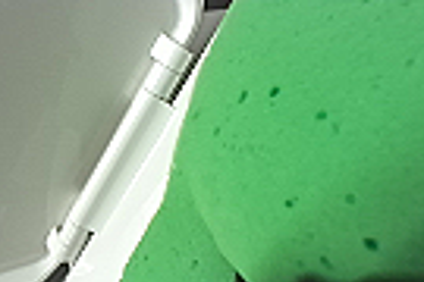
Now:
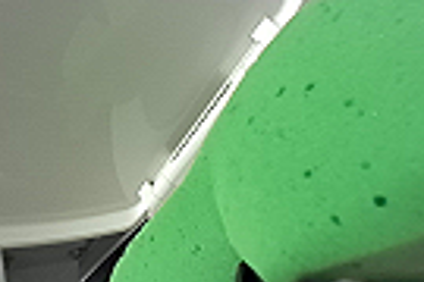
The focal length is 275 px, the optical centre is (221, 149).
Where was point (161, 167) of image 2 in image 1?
[70, 210]
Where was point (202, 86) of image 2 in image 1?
[106, 112]
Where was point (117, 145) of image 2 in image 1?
[7, 188]
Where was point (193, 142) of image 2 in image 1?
[101, 177]
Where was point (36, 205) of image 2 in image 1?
out of view
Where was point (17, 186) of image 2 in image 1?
out of view
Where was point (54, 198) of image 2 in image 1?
out of view
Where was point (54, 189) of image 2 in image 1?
out of view
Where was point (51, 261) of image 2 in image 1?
out of view
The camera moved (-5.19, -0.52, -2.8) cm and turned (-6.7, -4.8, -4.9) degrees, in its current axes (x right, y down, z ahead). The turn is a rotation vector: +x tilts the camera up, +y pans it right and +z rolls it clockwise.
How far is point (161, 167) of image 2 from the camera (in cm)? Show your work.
In image 1: (70, 210)
Lens distortion: small
Without the rotation = (70, 210) rotated by (6.7, 4.8, 4.9) degrees = (98, 164)
Parallax in x = 98 - 161 = -63 px
Pixels from centre = 98 - 221 = -123 px
Depth = (focal length * move right - pixels from centre * move ahead) / parallax = (275 * (-5.19) - (-123) * (-2.8)) / (-63) = (-1427.25 - 344.4) / (-63) = -1771.65 / (-63) = 28.1 cm
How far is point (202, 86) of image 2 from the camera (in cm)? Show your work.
In image 1: (106, 112)
Lens distortion: small
Without the rotation = (106, 112) rotated by (6.7, 4.8, 4.9) degrees = (135, 72)
Parallax in x = 135 - 202 = -67 px
Pixels from centre = 135 - 221 = -86 px
Depth = (focal length * move right - pixels from centre * move ahead) / parallax = (275 * (-5.19) - (-86) * (-2.8)) / (-67) = (-1427.25 - 240.8) / (-67) = -1668.05 / (-67) = 24.9 cm
